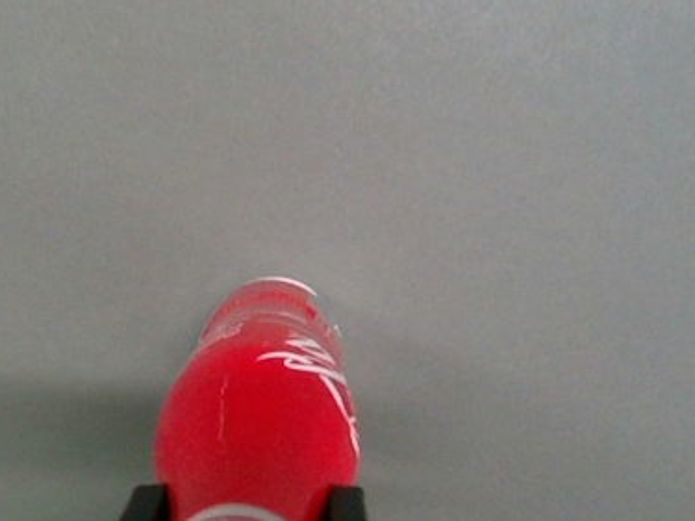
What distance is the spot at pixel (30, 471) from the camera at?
about 11.5 inches
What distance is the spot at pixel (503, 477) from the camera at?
about 12.0 inches
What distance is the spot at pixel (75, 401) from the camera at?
about 11.3 inches
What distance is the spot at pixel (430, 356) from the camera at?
about 11.4 inches
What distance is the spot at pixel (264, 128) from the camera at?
about 10.6 inches
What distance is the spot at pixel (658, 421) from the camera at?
about 12.0 inches
